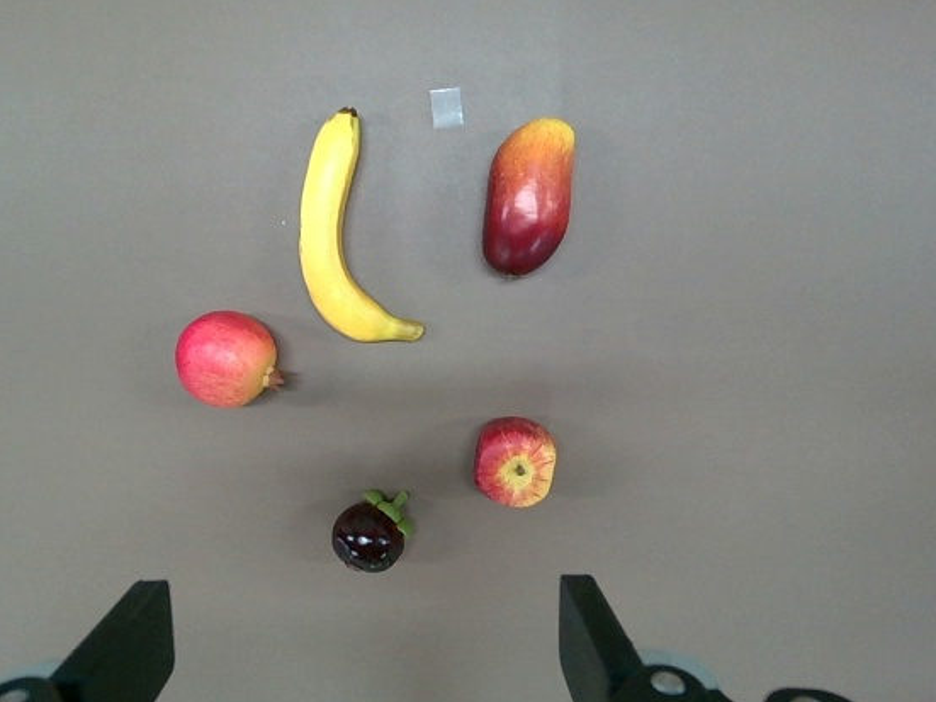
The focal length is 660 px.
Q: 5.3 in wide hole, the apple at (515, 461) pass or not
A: Yes.
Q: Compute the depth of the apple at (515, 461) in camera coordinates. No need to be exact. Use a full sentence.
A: Seen from the camera, the apple at (515, 461) lies at a depth of 51 cm.
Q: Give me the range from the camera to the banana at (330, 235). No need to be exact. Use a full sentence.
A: In camera coordinates, the banana at (330, 235) has a depth of 52 cm.
